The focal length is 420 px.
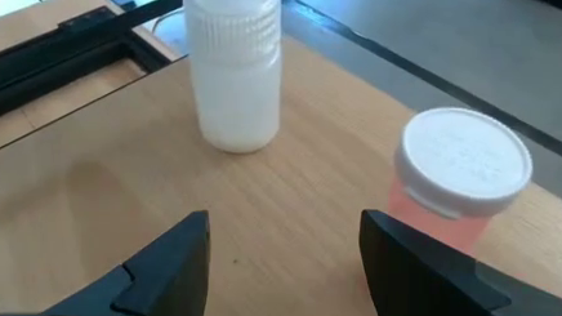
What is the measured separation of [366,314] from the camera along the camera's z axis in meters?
0.129

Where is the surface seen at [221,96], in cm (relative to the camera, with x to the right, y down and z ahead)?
(-2.2, -2.2, 14.9)

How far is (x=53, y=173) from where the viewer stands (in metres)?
0.158

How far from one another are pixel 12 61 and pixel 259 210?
39.2 cm

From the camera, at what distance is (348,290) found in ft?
0.437

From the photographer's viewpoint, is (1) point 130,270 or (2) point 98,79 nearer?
(1) point 130,270

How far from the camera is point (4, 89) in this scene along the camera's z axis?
387 mm

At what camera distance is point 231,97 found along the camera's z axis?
150 millimetres

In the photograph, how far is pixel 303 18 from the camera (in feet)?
6.649

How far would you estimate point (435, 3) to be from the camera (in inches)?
84.91

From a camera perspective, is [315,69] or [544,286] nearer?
[544,286]

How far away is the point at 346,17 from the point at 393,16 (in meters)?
0.234

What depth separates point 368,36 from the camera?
1941 mm

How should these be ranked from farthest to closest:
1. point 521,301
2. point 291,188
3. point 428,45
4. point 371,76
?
point 428,45, point 371,76, point 291,188, point 521,301

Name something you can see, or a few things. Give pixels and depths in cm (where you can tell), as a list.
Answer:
- white bottle (236,62): 14.1 cm
- pink bottle (459,174)

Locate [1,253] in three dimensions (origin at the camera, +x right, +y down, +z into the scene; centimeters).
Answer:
(-9.5, 3.3, 13.5)

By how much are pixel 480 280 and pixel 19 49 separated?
0.494 m

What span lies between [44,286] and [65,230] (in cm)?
2.1
